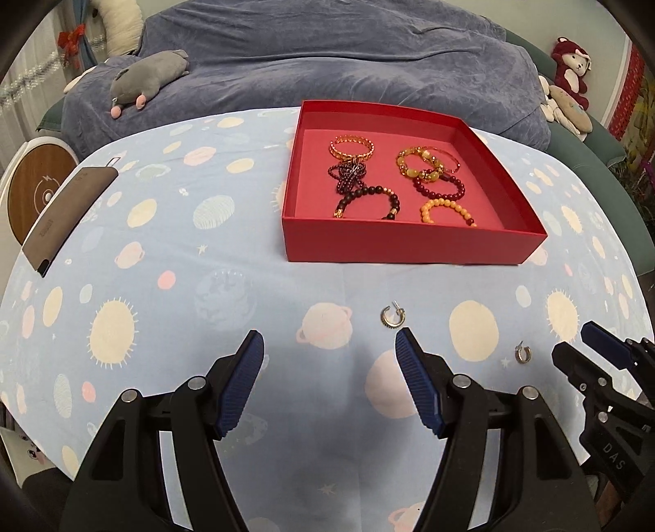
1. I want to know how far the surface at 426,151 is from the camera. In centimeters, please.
29.7
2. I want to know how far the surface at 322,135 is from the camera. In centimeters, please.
31.9
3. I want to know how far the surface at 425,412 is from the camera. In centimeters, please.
7.2
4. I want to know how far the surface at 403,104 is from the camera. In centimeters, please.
71.2
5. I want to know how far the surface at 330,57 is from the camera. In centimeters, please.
83.2
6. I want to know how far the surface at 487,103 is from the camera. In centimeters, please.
70.5
